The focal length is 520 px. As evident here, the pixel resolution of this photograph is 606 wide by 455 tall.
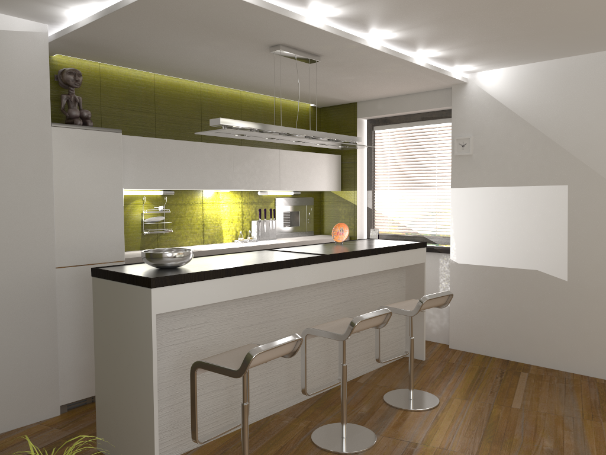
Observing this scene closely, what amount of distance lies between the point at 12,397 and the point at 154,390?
4.61 ft

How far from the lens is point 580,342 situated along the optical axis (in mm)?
4572

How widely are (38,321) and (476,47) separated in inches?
153

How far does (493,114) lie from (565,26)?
1322 millimetres

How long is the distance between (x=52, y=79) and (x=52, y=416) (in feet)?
8.32

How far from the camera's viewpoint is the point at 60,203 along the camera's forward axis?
12.2ft

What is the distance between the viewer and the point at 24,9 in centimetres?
333

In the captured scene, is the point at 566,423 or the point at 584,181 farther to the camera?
the point at 584,181

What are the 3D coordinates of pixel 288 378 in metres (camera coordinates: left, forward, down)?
(0.11, 3.88, 1.11)

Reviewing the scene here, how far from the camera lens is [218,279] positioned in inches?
122

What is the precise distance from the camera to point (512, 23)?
12.0 feet

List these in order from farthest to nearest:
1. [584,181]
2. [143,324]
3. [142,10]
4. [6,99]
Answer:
1. [584,181]
2. [6,99]
3. [142,10]
4. [143,324]

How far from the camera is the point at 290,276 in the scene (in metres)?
3.56

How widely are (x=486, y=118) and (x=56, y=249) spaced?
12.9 ft

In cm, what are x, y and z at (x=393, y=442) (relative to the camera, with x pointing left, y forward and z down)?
(-57, 333, 136)

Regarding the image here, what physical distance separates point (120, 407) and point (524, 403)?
2.89 metres

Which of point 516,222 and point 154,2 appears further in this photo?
point 516,222

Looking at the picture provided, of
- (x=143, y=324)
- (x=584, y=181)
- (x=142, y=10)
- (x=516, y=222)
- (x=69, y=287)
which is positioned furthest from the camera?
(x=516, y=222)

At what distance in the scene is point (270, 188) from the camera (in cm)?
547

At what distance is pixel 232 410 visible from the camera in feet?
11.4

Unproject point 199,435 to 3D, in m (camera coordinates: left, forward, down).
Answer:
(0.65, 3.29, 1.30)

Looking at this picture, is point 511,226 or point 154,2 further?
point 511,226

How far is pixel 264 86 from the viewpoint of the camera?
5245 millimetres
